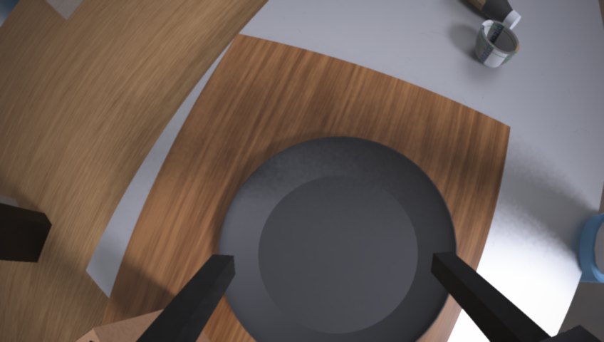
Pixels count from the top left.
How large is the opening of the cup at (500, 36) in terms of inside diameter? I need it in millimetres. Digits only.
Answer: 48
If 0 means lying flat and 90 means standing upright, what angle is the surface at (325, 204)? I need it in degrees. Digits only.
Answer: 0
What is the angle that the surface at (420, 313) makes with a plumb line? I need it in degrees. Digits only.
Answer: 61
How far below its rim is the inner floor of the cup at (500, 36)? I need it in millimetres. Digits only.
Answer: 34
